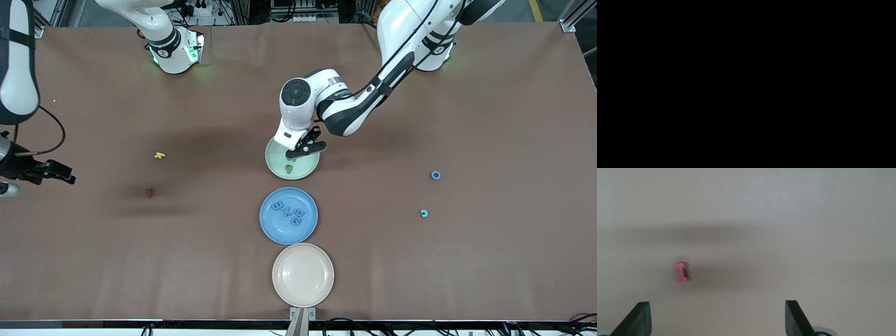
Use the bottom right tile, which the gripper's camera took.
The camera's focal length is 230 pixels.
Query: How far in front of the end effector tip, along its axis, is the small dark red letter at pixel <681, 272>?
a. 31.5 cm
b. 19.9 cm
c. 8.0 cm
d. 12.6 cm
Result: b
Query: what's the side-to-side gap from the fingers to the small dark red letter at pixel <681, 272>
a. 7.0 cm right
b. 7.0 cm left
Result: b
